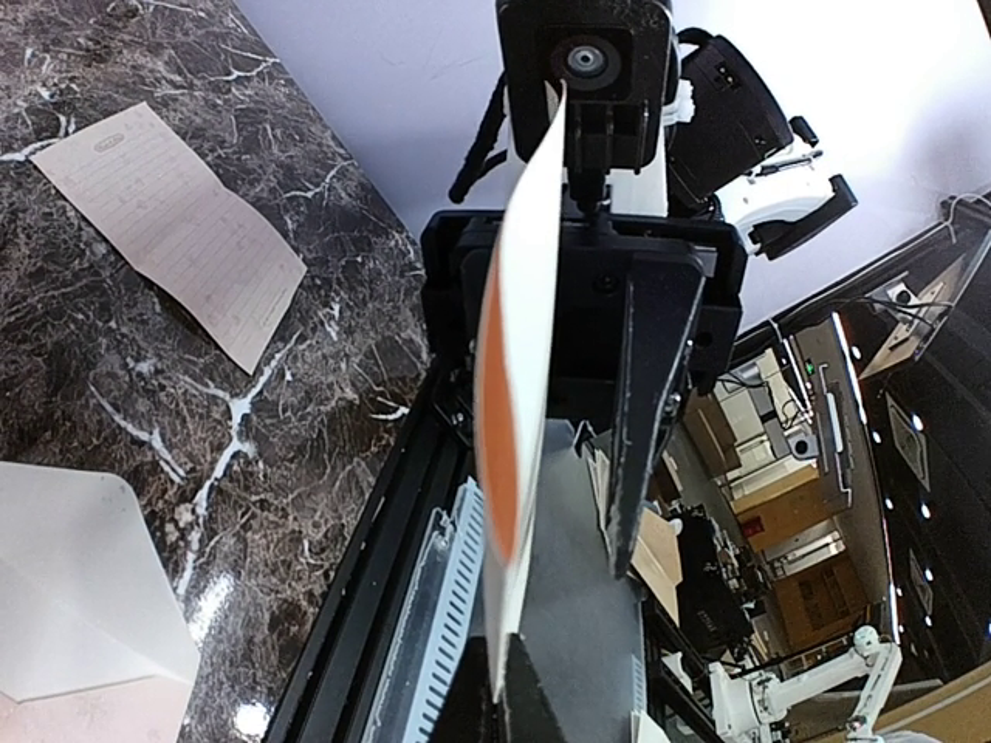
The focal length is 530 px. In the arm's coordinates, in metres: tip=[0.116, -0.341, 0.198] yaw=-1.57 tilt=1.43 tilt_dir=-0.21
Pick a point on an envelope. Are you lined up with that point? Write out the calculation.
Envelope: pixel (98, 650)
Going straight down, the gripper lands at: (132, 704)
Error right in the image ~ -0.023 m
Error up in the image ~ 0.016 m
Image right, in the arm's axes = (cos(yaw), sin(yaw)) = (cos(-1.57), sin(-1.57)) = (0.001, -1.000)
Image up, in the arm's axes = (-sin(yaw), cos(yaw)) = (1.000, 0.001)
Move = error right * image right + error up * image up = -0.023 * (0.001, -1.000) + 0.016 * (1.000, 0.001) = (0.016, 0.023) m
Target = tip + move = (0.116, -0.341) + (0.016, 0.023) = (0.132, -0.318) m
Distance to move = sqrt(0.016**2 + 0.023**2) = 0.028 m
Lined up (within 0.02 m)? 0.028 >= 0.02, so no
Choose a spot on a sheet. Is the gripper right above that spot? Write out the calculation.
Sheet: pixel (188, 232)
Going straight down, the gripper lands at: (132, 704)
Error right in the image ~ -0.104 m (measured parallel to the ground, though from here the point appears right of the landing spot)
Error up in the image ~ 0.273 m
Image right, in the arm's axes = (cos(yaw), sin(yaw)) = (cos(-1.57), sin(-1.57)) = (0.001, -1.000)
Image up, in the arm's axes = (-sin(yaw), cos(yaw)) = (1.000, 0.001)
Move = error right * image right + error up * image up = -0.104 * (0.001, -1.000) + 0.273 * (1.000, 0.001) = (0.273, 0.104) m
Target = tip + move = (0.116, -0.341) + (0.273, 0.104) = (0.389, -0.237) m
Distance to move = sqrt(0.273**2 + 0.104**2) = 0.292 m
Lined up (within 0.02 m)? 0.292 >= 0.02, so no
